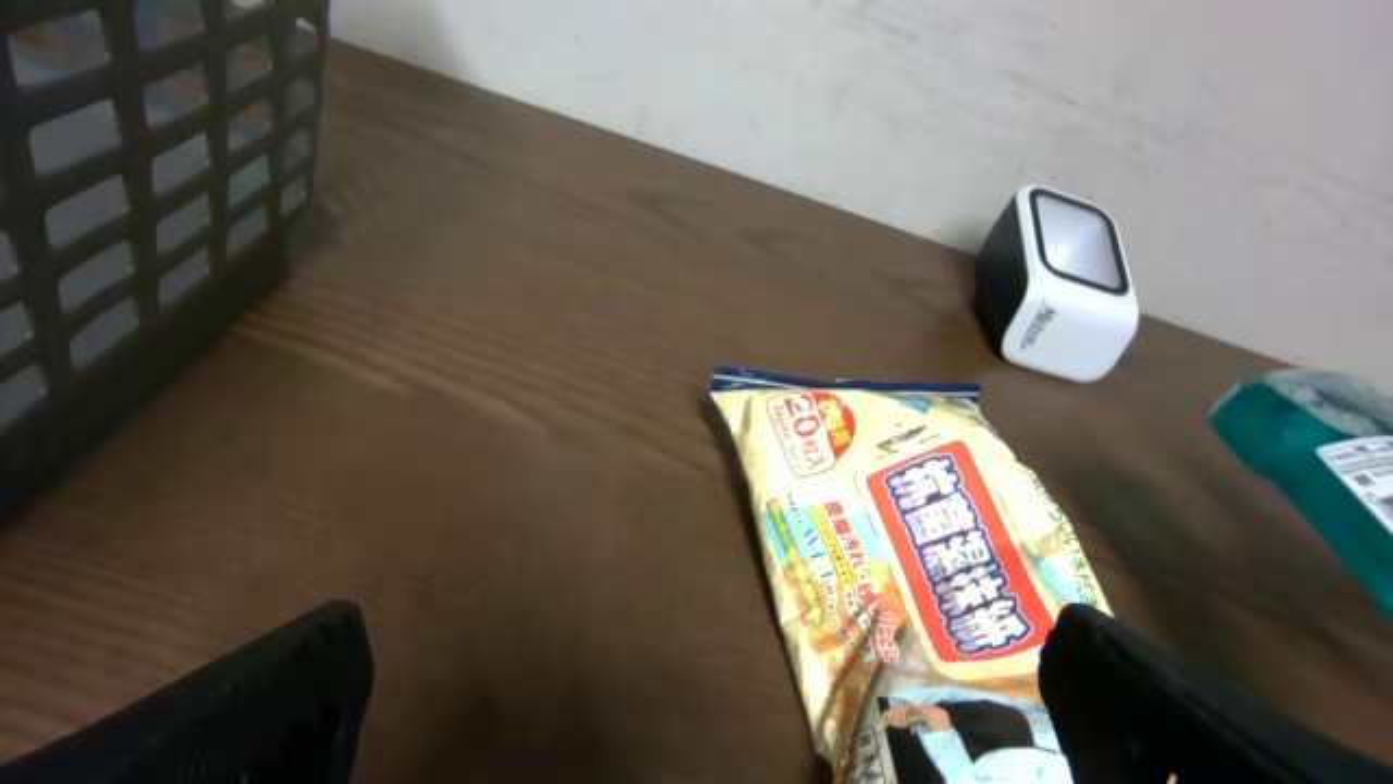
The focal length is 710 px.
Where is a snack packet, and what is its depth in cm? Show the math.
Location: (926, 565)
Edges: (777, 609), (1067, 524)
Size in pixels = √((1067 − 777)² + (609 − 524)²) = 302 px
True size ≈ 11.0 cm
Depth = focal length × true size ÷ size in pixels = 710 × 11.0 ÷ 302 = 25.9 cm
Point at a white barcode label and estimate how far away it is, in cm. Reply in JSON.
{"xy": [1357, 458], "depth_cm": 24.4}
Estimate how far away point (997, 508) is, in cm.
26.4
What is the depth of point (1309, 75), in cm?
51.3
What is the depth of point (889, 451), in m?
0.288
